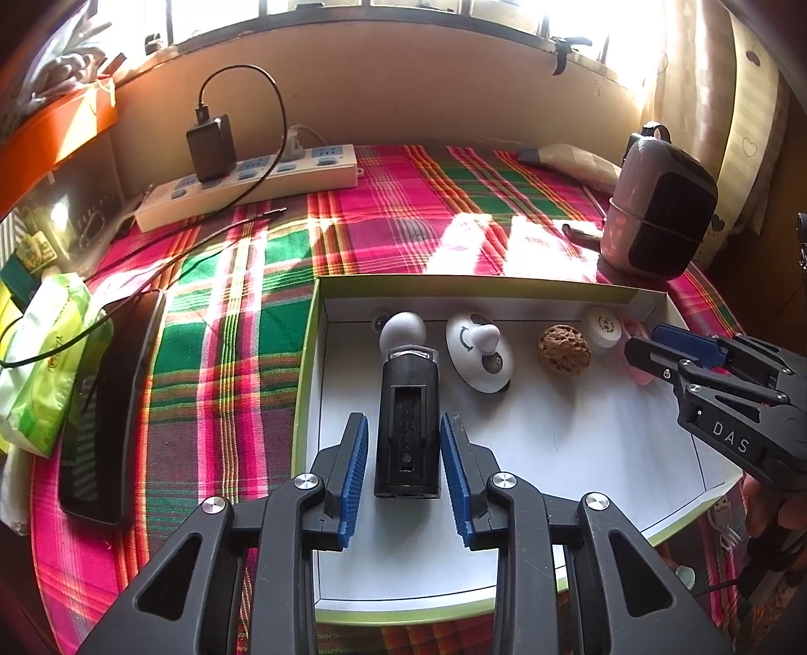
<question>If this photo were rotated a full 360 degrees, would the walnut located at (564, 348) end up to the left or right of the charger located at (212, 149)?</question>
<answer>right</answer>
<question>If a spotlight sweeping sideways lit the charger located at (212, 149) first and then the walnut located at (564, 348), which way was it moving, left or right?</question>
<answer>right</answer>
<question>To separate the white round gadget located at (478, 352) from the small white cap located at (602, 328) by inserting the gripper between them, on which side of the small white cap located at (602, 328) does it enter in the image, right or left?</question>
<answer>left</answer>
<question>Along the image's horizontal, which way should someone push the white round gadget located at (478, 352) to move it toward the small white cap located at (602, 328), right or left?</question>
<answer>right</answer>
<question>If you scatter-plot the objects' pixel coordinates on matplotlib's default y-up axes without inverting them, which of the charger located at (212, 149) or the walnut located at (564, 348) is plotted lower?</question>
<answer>the charger</answer>
